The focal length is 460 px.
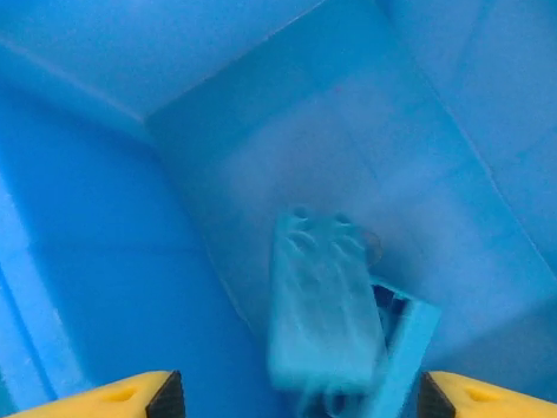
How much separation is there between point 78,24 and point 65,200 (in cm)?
6.6

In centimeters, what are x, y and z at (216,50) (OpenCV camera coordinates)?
(-2.8, -7.2, 21.1)

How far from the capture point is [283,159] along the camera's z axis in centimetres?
21.5

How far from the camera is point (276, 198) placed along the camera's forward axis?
214 millimetres

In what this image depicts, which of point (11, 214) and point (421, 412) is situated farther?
point (11, 214)

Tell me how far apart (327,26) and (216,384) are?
0.535ft

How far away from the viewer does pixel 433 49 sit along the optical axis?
7.01 inches

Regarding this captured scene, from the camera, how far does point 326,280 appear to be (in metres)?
0.159

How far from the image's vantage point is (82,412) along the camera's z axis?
0.238 ft

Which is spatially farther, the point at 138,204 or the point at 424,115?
the point at 424,115

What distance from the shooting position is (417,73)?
205 millimetres

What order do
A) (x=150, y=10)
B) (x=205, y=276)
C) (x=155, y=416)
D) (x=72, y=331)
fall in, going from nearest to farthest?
(x=155, y=416), (x=72, y=331), (x=150, y=10), (x=205, y=276)

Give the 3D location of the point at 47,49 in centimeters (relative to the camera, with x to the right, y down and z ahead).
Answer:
(-8.0, -5.6, 16.4)

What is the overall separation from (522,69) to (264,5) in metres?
0.115

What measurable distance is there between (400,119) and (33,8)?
14.5 centimetres

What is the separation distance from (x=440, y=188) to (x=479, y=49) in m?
0.069

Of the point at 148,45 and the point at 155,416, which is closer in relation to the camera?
the point at 155,416

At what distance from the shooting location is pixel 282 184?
214 millimetres

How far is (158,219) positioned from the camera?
0.190 m

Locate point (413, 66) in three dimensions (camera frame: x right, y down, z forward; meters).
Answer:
(0.061, -0.064, 0.206)

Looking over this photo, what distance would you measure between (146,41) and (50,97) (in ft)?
0.146

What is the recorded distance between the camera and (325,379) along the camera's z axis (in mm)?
153

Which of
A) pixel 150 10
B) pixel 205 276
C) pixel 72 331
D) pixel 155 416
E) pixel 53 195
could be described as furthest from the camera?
pixel 205 276
